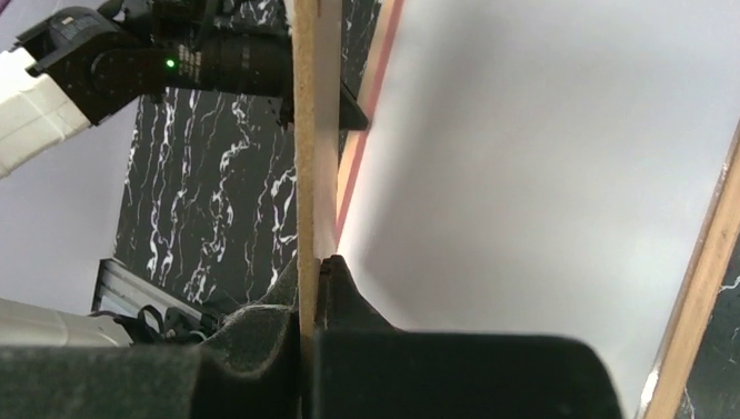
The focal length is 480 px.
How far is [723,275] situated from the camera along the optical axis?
13.25 inches

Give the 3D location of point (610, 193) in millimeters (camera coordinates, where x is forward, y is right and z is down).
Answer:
(391, 190, -12)

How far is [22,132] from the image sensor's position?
1.035ft

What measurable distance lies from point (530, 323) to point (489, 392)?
1.366ft

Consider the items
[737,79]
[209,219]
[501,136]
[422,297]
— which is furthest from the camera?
[209,219]

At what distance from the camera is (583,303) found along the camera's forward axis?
0.40 meters

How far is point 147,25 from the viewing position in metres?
0.35

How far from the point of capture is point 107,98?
1.116 ft

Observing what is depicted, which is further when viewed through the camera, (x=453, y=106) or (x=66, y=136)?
(x=453, y=106)

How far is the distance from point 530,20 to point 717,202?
8.16 inches

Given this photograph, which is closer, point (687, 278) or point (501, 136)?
point (687, 278)

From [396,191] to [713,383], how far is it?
295 mm

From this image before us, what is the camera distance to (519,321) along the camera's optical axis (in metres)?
0.42

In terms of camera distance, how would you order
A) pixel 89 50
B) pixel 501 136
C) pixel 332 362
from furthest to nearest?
1. pixel 501 136
2. pixel 89 50
3. pixel 332 362

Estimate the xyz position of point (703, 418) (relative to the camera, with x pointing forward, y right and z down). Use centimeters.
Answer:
(34.7, 23.2, 14.5)

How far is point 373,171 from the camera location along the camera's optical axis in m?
0.51

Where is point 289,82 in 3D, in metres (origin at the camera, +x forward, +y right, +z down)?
(0.418, -0.071, -0.111)

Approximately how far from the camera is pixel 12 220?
26.57 inches

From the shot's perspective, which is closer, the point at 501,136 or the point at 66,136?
the point at 66,136

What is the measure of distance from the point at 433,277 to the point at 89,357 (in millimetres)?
448

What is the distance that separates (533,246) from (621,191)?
0.263 feet

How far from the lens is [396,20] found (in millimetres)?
504

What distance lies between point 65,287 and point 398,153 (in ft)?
2.04
